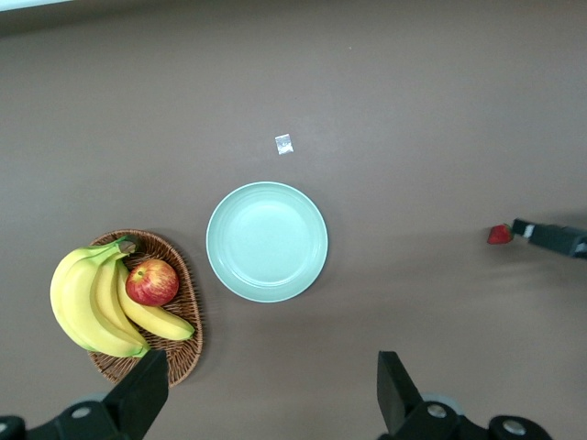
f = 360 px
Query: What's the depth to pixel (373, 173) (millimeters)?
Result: 582mm.
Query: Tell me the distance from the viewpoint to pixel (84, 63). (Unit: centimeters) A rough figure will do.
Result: 60cm.
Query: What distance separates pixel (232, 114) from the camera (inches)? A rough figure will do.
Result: 23in.
